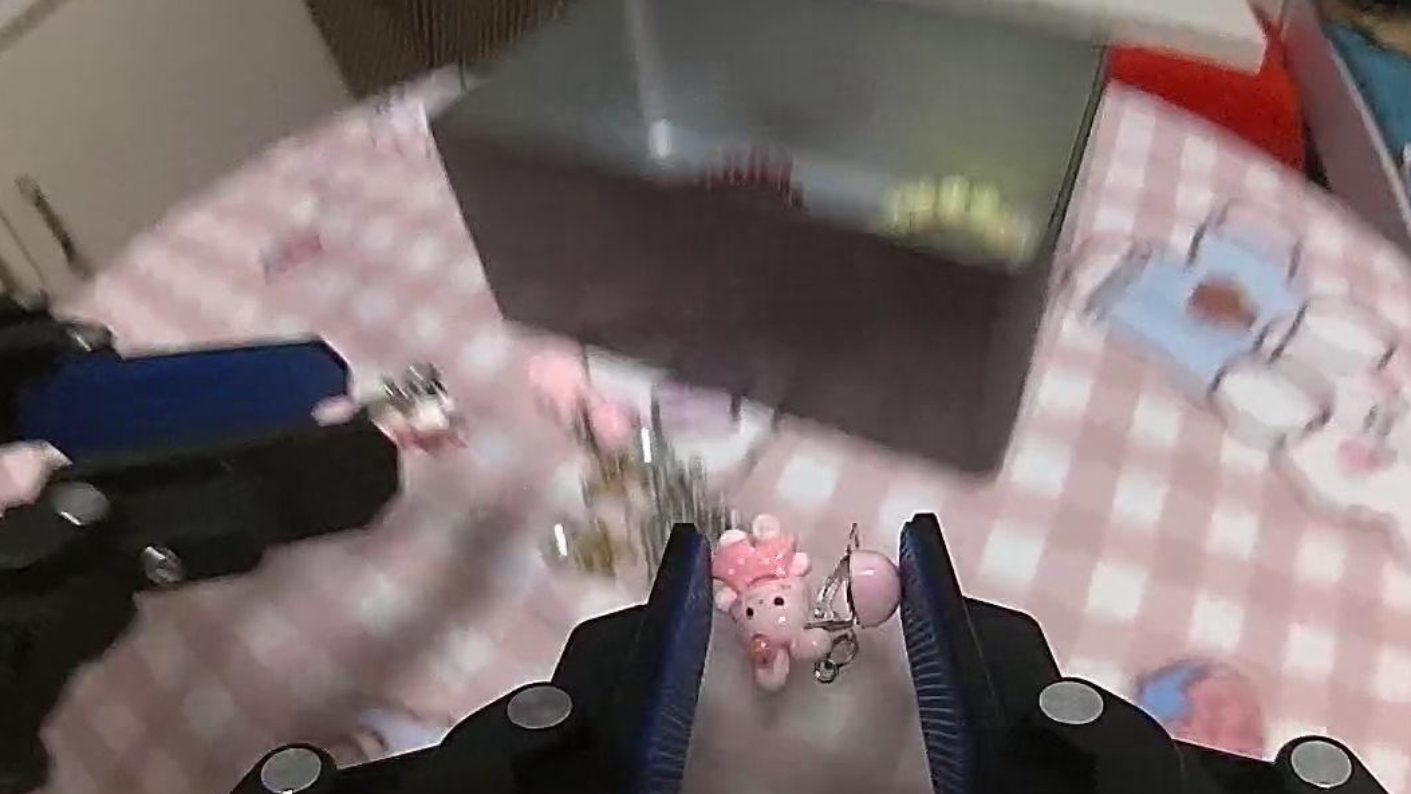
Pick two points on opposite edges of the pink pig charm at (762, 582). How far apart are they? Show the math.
Physical size: about 2.4 cm
Edge pixels: (734, 529), (804, 661)
Size in pixels = sqrt((804 - 734)^2 + (661 - 529)^2) = 149 px
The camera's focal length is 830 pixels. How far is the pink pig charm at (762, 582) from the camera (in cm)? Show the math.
Depth = focal length * physical size / size in pixels = 830 * 2.4 / 149 = 13.4 cm
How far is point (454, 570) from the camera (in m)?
0.174
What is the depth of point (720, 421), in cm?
19.9
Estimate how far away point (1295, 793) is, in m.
0.060
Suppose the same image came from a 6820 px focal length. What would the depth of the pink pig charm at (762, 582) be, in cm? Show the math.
Depth = focal length * physical size / size in pixels = 6820 * 2.4 / 149 = 109.9 cm
